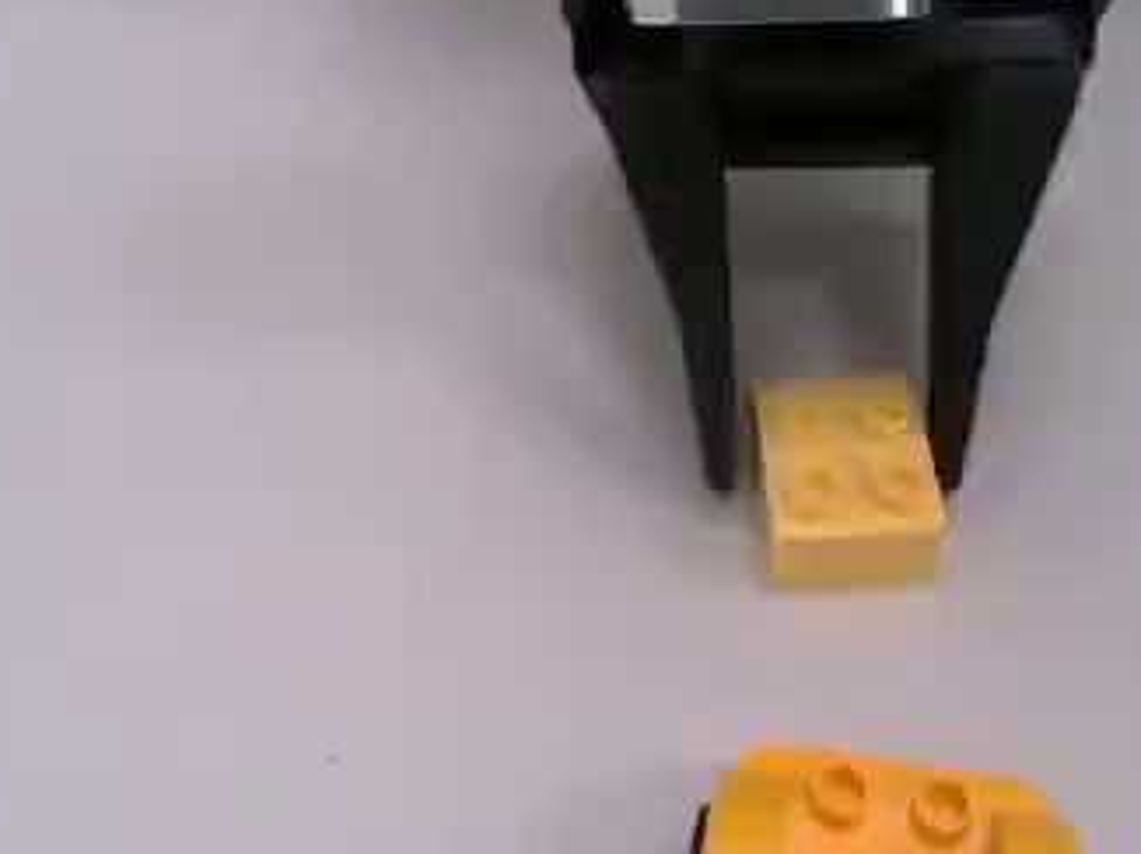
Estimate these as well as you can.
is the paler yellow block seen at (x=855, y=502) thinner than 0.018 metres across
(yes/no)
No.
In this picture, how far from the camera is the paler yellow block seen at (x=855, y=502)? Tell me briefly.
The depth of the paler yellow block seen at (x=855, y=502) is 0.256 metres.
